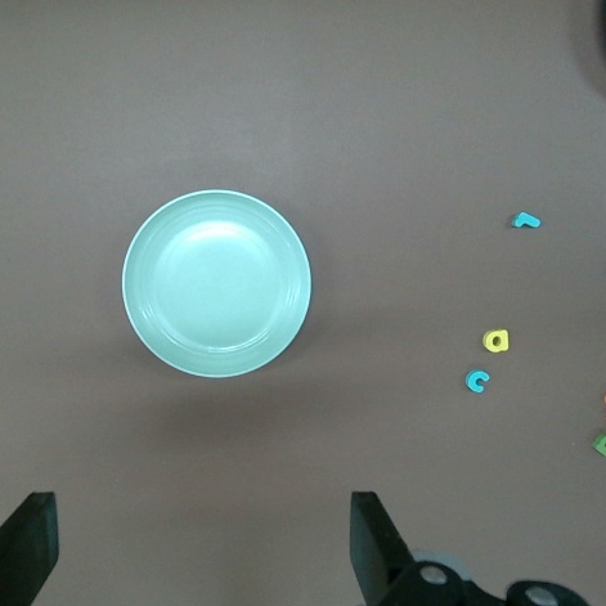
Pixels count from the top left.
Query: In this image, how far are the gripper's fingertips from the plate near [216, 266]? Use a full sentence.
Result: The plate near [216, 266] is located 39.1 cm from the end effector's fingertips.
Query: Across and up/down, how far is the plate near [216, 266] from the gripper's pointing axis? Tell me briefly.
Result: The gripper should go 1.2 cm left and 8.0 cm up.
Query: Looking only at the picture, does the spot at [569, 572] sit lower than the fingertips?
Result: Yes.
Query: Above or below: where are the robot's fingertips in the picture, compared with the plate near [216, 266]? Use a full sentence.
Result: The robot's fingertips appear below the plate near [216, 266] in the picture.
